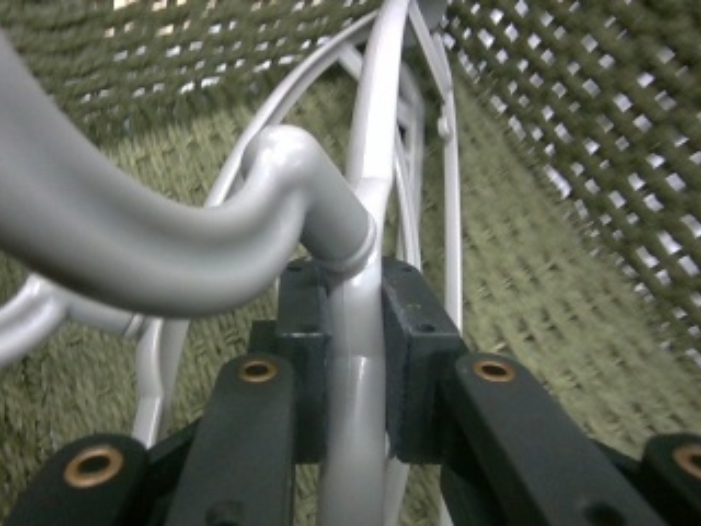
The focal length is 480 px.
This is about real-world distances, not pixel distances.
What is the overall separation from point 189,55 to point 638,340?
242 mm

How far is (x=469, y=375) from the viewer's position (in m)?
0.072

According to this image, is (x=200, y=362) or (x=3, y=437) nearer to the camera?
(x=3, y=437)

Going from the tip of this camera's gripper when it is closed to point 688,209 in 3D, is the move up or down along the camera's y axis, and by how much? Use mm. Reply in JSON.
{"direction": "up", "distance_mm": 27}

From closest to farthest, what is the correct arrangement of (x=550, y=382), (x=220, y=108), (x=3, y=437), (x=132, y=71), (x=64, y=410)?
(x=3, y=437)
(x=64, y=410)
(x=550, y=382)
(x=132, y=71)
(x=220, y=108)

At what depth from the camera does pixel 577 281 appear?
8.65 inches

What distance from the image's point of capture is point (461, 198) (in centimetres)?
23.4

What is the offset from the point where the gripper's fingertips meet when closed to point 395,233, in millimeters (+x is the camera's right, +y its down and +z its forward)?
(22, -22, 116)

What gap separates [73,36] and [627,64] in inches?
8.79

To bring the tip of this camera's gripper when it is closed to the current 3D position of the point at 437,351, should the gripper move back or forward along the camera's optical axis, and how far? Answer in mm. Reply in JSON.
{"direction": "back", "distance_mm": 35}

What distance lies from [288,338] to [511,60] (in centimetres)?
21.2

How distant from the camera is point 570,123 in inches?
8.63

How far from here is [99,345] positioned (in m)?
0.188

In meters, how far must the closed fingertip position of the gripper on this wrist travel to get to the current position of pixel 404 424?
0.040

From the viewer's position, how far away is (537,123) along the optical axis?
0.237 m

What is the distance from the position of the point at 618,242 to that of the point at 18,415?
252 mm

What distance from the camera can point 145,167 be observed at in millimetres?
228

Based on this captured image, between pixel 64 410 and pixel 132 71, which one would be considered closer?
pixel 64 410

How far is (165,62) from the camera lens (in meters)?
0.224

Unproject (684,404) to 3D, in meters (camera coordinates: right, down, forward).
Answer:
(0.131, 0.056, 0.199)

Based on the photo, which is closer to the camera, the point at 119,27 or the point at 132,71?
the point at 119,27

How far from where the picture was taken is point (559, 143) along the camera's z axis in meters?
0.229

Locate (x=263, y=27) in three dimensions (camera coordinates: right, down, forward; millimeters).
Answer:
(-44, -119, 236)

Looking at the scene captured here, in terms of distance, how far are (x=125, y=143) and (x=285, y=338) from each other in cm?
20.1

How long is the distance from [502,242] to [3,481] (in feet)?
0.700

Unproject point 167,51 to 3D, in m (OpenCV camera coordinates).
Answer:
(-0.089, -0.102, 0.222)

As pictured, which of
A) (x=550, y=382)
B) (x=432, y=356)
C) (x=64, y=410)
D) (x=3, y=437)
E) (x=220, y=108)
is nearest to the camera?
(x=432, y=356)
